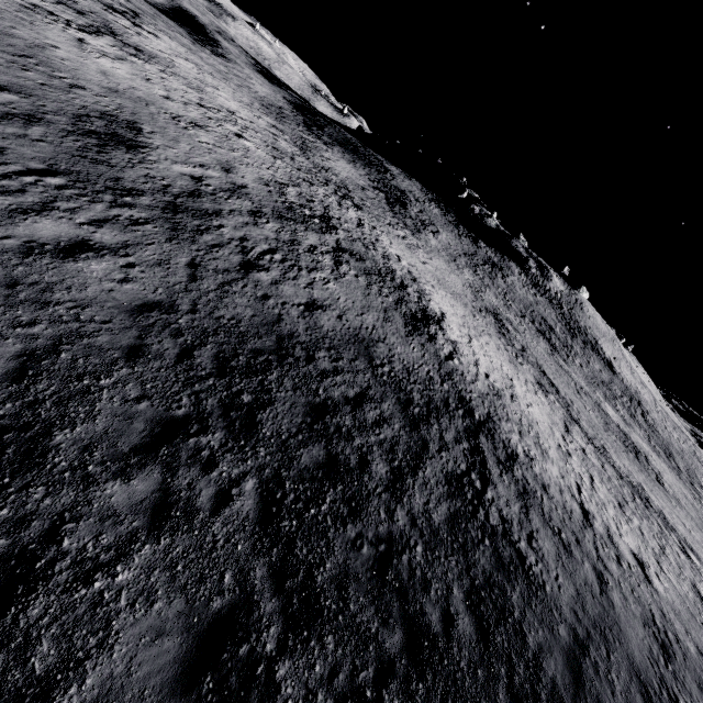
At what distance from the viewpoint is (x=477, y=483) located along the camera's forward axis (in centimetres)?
1243

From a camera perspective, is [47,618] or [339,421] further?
[339,421]

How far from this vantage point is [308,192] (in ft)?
86.8

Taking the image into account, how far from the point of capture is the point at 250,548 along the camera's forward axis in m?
7.12

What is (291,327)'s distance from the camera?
42.8 ft

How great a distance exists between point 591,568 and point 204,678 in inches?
522

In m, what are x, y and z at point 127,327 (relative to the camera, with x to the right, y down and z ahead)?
(-5.90, -0.62, 9.28)

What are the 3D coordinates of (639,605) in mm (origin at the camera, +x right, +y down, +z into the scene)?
(10344, 9122, 12609)

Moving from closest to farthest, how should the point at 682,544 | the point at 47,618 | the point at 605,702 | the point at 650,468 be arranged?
the point at 47,618
the point at 605,702
the point at 682,544
the point at 650,468

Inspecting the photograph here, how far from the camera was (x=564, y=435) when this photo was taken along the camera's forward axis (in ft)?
76.6

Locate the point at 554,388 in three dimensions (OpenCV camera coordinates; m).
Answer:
(19.95, 3.62, 34.59)

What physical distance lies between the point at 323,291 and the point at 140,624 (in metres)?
13.1

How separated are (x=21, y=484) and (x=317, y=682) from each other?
6128 mm

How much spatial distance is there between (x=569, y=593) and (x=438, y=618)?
18.9 feet

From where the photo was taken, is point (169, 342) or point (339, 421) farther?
point (339, 421)

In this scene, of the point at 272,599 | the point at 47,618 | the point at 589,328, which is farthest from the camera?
the point at 589,328

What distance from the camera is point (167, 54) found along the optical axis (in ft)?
95.5

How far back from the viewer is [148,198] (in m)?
13.7

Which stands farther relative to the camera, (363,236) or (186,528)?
(363,236)

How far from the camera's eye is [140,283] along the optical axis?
10.5m

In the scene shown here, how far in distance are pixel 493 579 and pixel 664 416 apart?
77.4 m

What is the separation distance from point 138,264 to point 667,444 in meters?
71.4

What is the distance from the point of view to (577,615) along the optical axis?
10.4m
